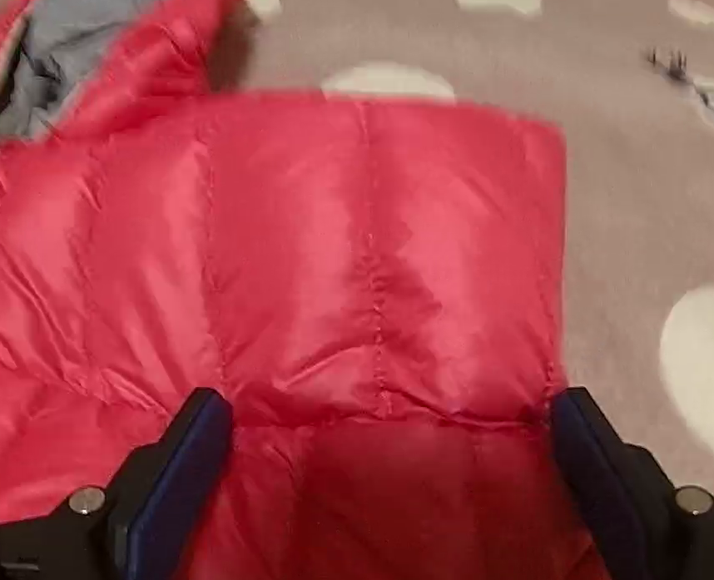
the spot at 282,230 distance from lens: 118 millimetres
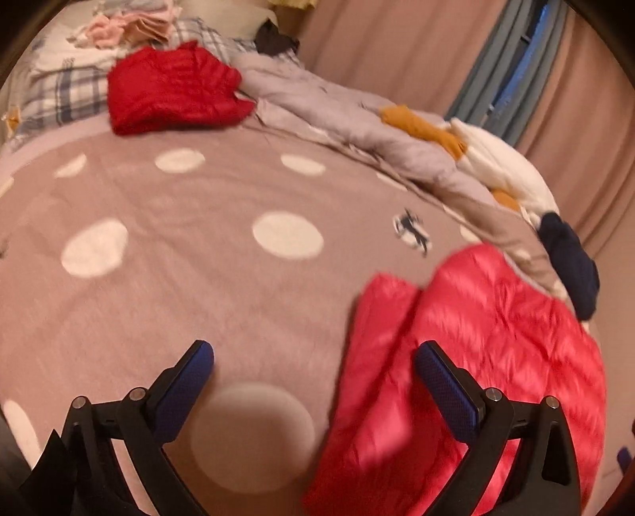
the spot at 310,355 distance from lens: 149 millimetres
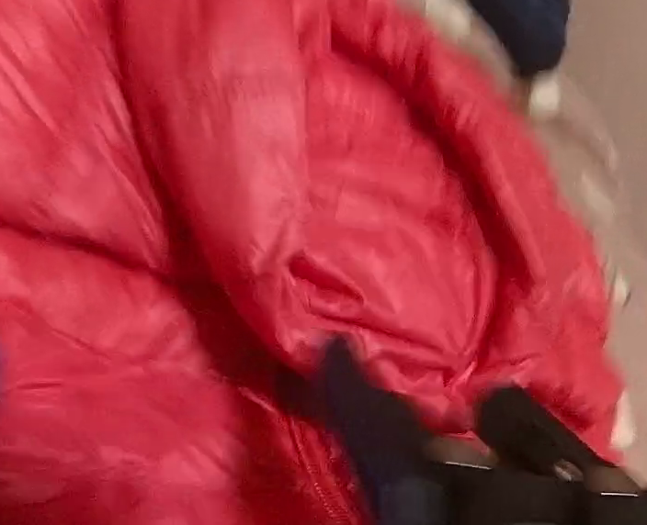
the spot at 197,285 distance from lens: 138 millimetres
